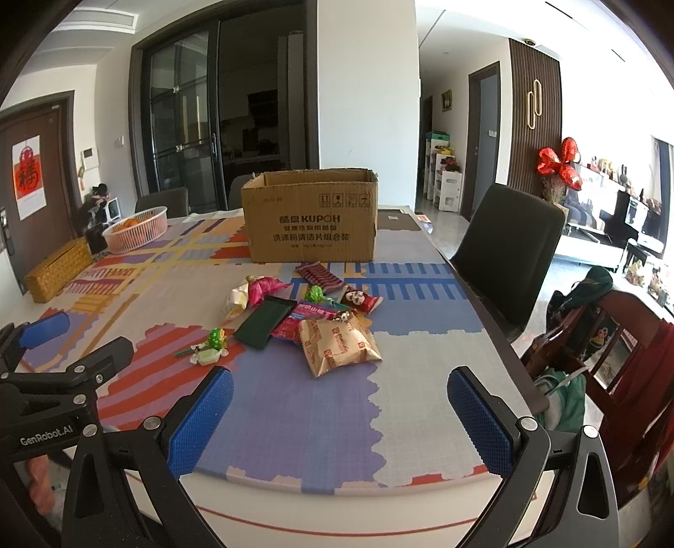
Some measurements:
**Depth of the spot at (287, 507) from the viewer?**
The spot at (287, 507) has a depth from the camera of 14.3 cm.

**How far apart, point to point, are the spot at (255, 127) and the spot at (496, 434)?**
The segment joining the spot at (255, 127) and the spot at (496, 434) has a length of 349.2 cm.

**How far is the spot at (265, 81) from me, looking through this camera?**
The spot at (265, 81) sits 151.0 cm from the camera.

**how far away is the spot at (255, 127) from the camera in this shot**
Measured from the camera, the spot at (255, 127) is 265.0 cm away.

